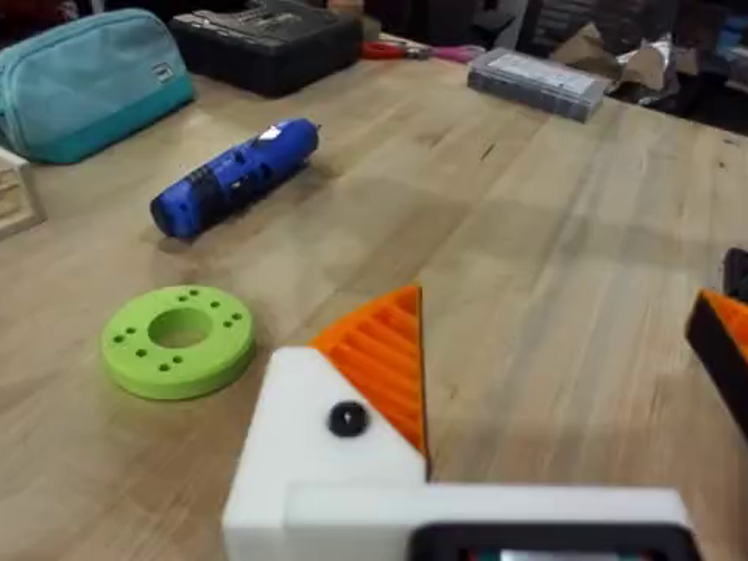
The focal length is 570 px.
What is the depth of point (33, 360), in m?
0.344
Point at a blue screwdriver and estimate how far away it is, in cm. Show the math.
Position in the image: (234, 178)
Endpoints: (223, 153), (252, 201)
Size in the image = sqrt((252 - 223)^2 + (201 - 153)^2) = 56 px
Physical size ≈ 4.7 cm
Depth = focal length * physical size / size in the image = 570 * 4.7 / 56 = 47.8 cm
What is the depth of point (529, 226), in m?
0.560
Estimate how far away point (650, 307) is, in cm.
48.2
